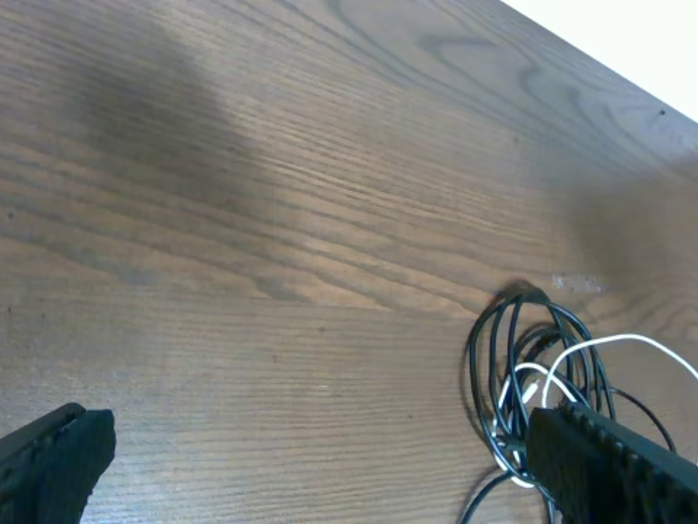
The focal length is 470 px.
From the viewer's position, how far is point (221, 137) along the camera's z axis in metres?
0.293

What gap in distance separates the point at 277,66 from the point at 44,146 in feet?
0.536

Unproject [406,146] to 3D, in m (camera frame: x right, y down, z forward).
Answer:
(0.046, -0.094, 0.388)

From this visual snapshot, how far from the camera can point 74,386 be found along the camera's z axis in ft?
0.721

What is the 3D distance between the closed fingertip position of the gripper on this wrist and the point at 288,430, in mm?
197

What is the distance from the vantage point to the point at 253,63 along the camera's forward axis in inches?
12.57

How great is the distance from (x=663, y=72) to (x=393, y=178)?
53.1cm

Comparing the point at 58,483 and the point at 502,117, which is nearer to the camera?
the point at 58,483

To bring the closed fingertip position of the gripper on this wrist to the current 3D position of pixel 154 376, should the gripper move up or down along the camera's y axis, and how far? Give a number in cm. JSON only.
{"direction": "down", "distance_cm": 2.6}

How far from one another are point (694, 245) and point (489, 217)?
42.6 cm

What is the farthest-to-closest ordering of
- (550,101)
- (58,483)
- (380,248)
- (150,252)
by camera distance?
(550,101), (380,248), (150,252), (58,483)

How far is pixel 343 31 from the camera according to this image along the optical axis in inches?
14.77

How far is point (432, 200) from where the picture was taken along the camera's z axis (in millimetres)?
391

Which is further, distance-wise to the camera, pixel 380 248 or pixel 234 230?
pixel 380 248

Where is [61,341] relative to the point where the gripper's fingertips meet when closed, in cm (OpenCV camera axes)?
(-13.3, 0.5, 12.6)

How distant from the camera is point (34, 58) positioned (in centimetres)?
23.9

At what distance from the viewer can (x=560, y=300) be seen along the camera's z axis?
0.464m

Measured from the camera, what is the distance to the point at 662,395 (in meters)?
0.536

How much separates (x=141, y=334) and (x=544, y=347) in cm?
34.3

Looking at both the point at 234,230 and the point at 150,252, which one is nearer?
the point at 150,252

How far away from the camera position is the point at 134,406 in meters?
0.233

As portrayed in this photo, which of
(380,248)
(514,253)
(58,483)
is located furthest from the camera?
(514,253)

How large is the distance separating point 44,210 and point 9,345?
0.223 ft

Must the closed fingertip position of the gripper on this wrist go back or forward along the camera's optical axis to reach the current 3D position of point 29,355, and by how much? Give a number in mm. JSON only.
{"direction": "forward", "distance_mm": 117}

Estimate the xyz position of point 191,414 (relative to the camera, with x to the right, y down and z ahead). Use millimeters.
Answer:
(-85, 82, 248)

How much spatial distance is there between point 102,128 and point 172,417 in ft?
0.529

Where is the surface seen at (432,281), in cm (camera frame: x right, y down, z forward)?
(6.4, 1.5, 37.2)
